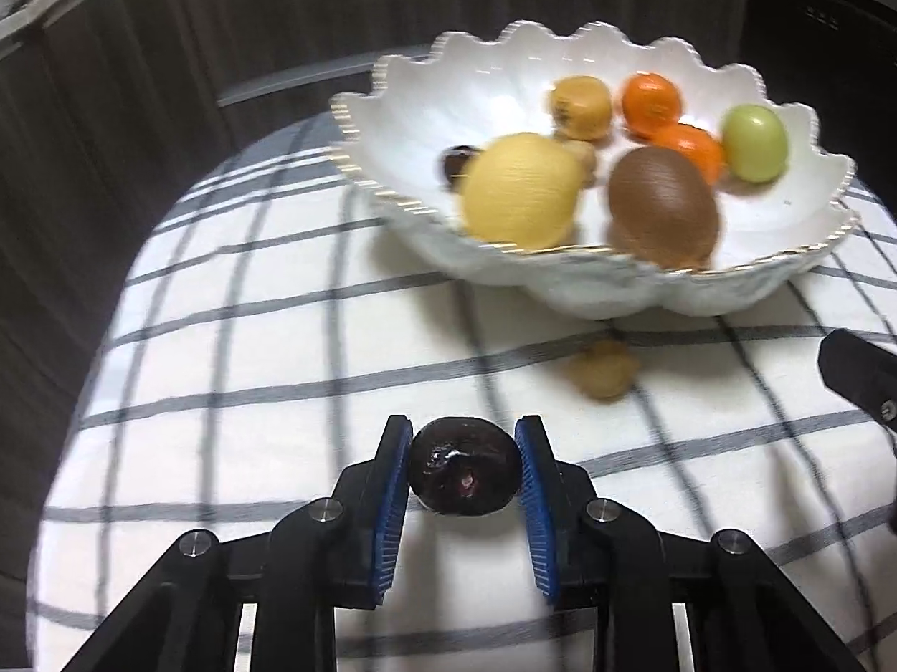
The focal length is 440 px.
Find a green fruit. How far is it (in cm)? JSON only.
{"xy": [753, 128], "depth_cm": 19.5}
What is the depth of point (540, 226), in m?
0.179
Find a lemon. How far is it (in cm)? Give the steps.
Position in the image: (522, 186)
Edges: (463, 175), (576, 204)
Span in the image = √((576 − 463)² + (204 − 175)²) = 117 px
True span ≈ 5.0 cm
Distance from the camera = focal length × true span / span in the image = 440 × 5.0 / 117 = 18.8 cm
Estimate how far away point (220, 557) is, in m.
0.062
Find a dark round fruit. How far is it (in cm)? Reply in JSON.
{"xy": [462, 461], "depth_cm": 10.1}
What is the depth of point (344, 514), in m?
0.074
